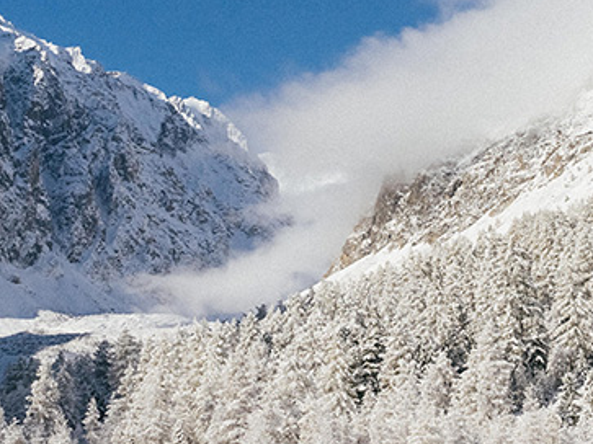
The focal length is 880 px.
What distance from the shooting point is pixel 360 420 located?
238 ft

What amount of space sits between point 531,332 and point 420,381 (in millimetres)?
11220

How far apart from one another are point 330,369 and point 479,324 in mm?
14101

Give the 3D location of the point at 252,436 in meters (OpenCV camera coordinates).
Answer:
(-3.31, 17.58, 76.58)

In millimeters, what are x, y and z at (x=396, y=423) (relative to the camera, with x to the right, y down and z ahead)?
(7169, 13889, 63054)

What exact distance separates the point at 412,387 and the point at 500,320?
918 centimetres

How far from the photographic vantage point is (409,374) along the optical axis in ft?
228

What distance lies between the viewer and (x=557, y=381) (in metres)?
70.1

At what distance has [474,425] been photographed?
63333 millimetres

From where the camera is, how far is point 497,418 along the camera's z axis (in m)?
58.1

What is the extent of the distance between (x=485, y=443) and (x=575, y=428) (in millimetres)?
5773

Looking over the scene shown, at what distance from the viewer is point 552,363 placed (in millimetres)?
69895

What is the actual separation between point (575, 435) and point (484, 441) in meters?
6.35

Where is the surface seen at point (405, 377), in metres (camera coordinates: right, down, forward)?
(8.66, 11.86, 69.25)

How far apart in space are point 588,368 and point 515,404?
250 inches

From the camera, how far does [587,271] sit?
76737 millimetres

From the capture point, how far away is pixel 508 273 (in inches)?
2996

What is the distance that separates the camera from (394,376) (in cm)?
7353
